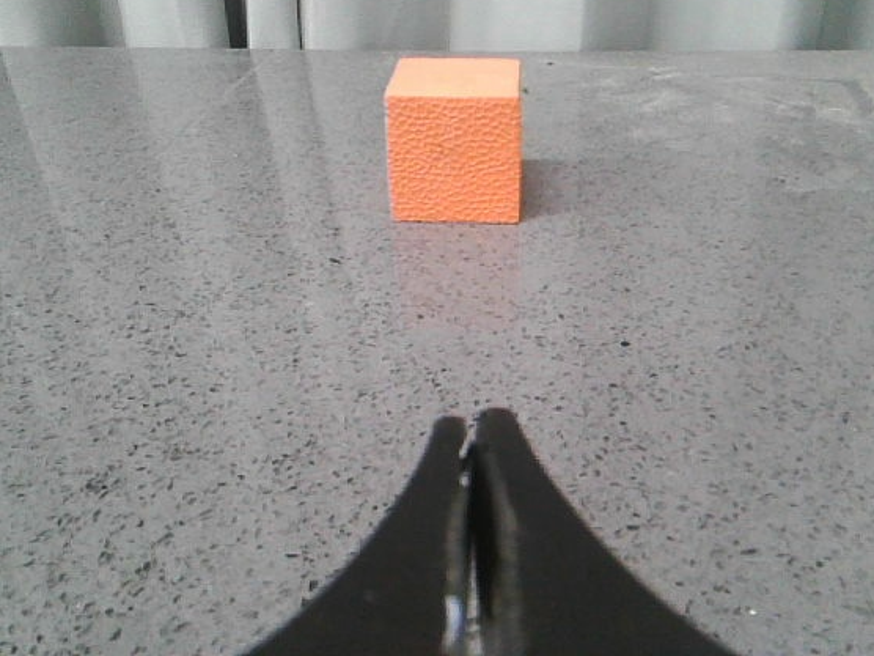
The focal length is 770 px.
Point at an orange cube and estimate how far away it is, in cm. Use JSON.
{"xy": [453, 137], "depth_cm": 34.1}
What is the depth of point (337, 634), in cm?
6.3
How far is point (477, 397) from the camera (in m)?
0.250
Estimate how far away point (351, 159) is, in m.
0.435
